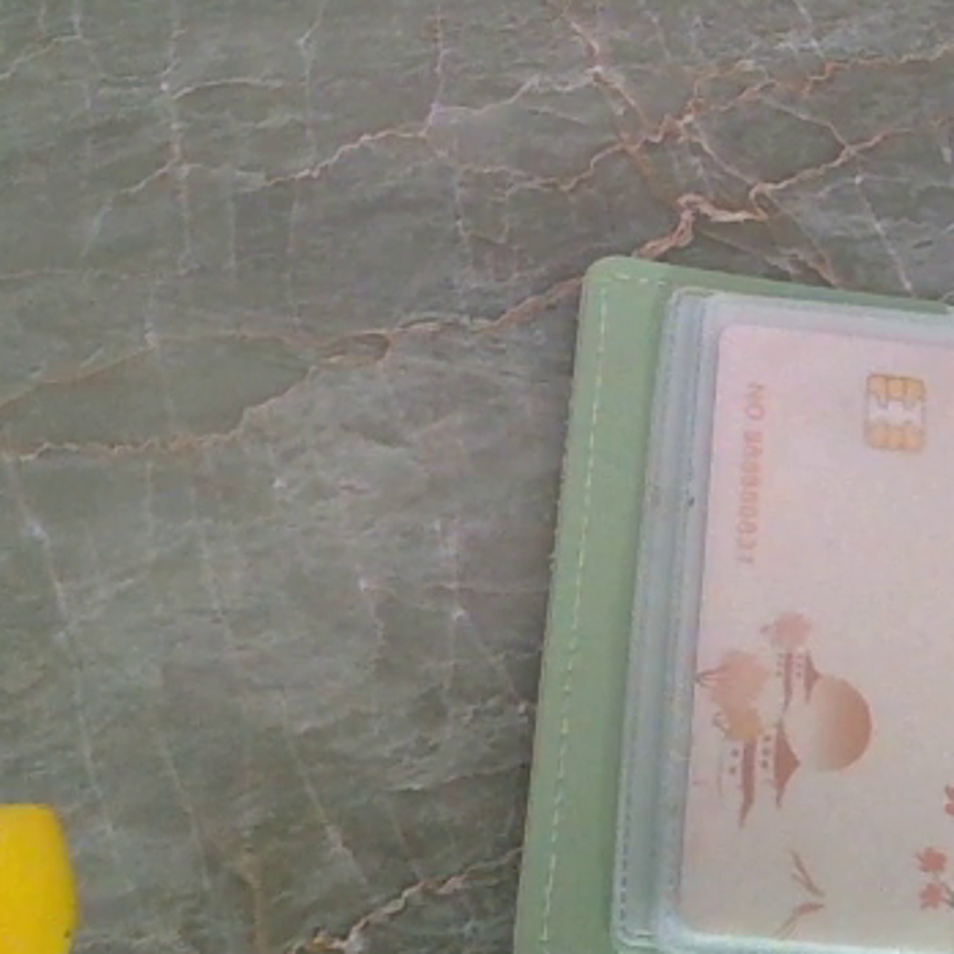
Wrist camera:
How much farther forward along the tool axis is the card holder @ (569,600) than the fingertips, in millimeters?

About 60 mm

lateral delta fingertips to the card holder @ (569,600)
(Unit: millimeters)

4 mm left

